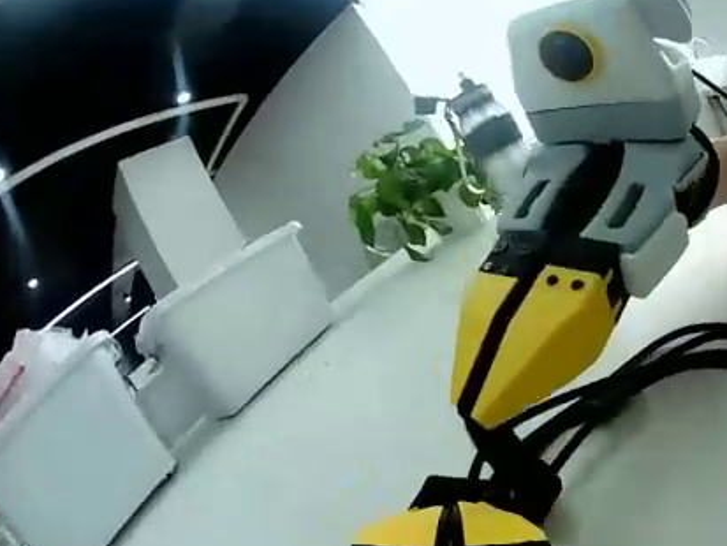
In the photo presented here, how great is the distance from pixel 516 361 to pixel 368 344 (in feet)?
1.354

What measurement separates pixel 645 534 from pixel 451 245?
2.630 feet

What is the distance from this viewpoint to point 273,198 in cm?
379.2

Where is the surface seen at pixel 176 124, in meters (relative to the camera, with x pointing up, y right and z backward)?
(1.411, -1.811, -2.989)

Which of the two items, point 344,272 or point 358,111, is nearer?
point 358,111

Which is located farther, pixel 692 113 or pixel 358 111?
pixel 358 111

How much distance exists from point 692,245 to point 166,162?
10.949 ft

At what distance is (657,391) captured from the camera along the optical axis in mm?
123

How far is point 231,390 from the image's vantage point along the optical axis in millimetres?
615

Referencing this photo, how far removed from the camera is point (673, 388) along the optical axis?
0.117 metres

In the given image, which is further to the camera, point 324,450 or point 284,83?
point 284,83

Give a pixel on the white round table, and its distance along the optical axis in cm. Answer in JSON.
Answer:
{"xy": [280, 495], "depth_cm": 25.7}

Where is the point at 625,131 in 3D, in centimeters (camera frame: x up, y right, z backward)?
(6.2, 9.9, -11.4)

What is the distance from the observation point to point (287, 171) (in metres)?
3.512

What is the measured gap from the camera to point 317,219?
11.530 feet

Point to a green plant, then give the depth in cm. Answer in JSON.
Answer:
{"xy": [414, 187], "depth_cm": 79.5}

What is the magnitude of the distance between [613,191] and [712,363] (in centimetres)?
9.6

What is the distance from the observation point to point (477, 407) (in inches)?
3.93

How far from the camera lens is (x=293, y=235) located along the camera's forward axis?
791mm
